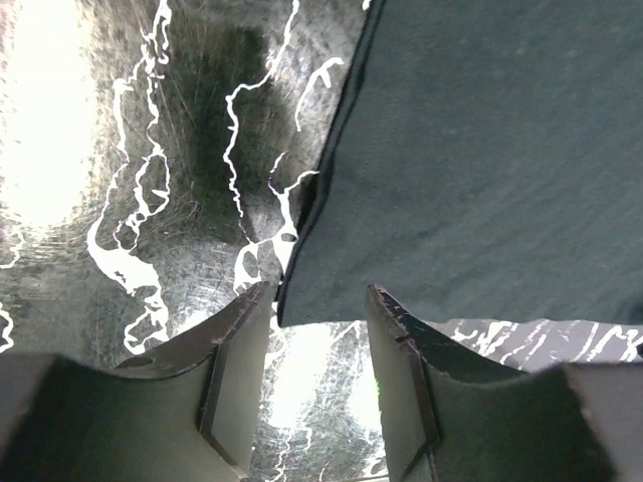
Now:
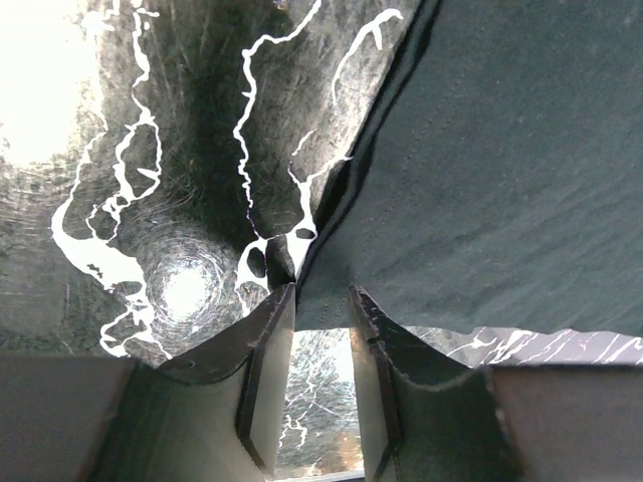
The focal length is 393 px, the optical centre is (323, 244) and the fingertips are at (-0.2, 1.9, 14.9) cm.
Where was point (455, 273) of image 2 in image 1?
[423, 266]
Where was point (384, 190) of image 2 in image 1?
[347, 194]
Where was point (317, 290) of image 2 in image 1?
[302, 287]
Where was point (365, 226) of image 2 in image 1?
[335, 226]
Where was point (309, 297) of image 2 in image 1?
[296, 293]
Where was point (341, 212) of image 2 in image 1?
[314, 215]
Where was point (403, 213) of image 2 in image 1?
[366, 213]
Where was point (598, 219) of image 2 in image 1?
[543, 212]
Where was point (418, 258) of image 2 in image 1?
[386, 253]
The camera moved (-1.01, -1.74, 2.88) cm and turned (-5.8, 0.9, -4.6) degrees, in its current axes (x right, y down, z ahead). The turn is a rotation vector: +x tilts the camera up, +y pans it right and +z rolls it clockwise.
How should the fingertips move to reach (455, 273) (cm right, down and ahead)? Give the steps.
Same point in image 1: (423, 266)
Lens distortion: small
With the camera's turn undone = (423, 266) rotated by (5.8, -0.9, 4.6) degrees = (416, 234)
Disparity in x = 416 − 455 = -39 px
Pixels from centre = 416 − 323 = 93 px
Depth = (focal length × move right − pixels from centre × move ahead) / disparity = (393 × (-1.01) − 93 × 2.88) / (-39) = (-396.93 − 267.84) / (-39) = -664.77 / (-39) = 17.0 cm
Right of the camera = (x − centre x) × depth / focal length = (455 − 323) × 17.0 / 393 = 5.7 cm
Down from the camera = (y − centre y) × depth / focal length = (273 − 244) × 17.0 / 393 = 1.3 cm
Offset = (right, down, depth) − fingertips = (5.7, 1.3, 17.0) − (-0.2, 1.9, 14.9) = (5.9, -0.6, 2.1) cm
If I closed now, would that point be between the fingertips? no
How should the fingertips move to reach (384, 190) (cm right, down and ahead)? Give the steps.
Same point in image 1: (347, 194)
Lens distortion: small
With the camera's turn undone = (347, 194) rotated by (5.8, -0.9, 4.6) degrees = (347, 155)
Disparity in x = 347 − 384 = -37 px
Pixels from centre = 347 − 323 = 24 px
Depth = (focal length × move right − pixels from centre × move ahead) / disparity = (393 × (-1.01) − 24 × 2.88) / (-37) = (-396.93 − 69.12) / (-37) = -466.05 / (-37) = 12.6 cm
Right of the camera = (x − centre x) × depth / focal length = (384 − 323) × 12.6 / 393 = 2.0 cm
Down from the camera = (y − centre y) × depth / focal length = (190 − 244) × 12.6 / 393 = -1.7 cm
Offset = (right, down, depth) − fingertips = (2.0, -1.7, 12.6) − (-0.2, 1.9, 14.9) = (2.2, -3.6, -2.3) cm
If I closed now, would that point be between the fingertips? no
